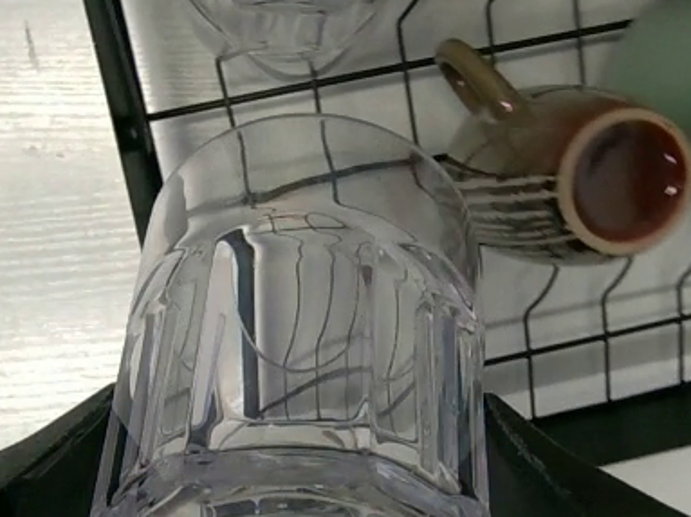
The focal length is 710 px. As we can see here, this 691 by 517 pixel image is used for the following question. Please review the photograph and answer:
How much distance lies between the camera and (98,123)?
294mm

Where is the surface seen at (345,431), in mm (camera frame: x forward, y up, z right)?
(98, -25, 0)

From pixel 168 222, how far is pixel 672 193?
147 mm

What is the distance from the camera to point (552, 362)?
32.4cm

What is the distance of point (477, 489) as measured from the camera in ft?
0.34

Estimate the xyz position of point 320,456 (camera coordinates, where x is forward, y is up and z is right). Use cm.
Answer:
(9.5, -2.7, -0.3)

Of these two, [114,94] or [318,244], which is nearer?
[318,244]

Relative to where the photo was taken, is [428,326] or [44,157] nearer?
[428,326]

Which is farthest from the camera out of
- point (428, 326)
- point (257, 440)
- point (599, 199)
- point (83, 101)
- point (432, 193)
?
point (83, 101)

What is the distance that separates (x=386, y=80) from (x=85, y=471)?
223mm

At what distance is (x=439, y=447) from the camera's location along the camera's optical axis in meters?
0.10

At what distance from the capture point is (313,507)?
9.5 centimetres

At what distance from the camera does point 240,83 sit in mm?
288

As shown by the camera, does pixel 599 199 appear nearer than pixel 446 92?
Yes

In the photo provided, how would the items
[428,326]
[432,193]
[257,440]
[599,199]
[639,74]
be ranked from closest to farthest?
1. [257,440]
2. [428,326]
3. [432,193]
4. [599,199]
5. [639,74]

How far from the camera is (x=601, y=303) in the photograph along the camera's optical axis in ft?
1.04

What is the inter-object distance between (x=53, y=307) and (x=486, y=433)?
0.24 meters

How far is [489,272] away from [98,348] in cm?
17.6

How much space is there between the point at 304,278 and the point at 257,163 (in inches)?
1.42

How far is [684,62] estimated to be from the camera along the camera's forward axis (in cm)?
24.5

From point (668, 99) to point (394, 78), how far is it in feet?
0.34

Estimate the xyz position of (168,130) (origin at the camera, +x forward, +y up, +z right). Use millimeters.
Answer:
(286, 51, -71)

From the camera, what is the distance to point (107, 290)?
0.30 m
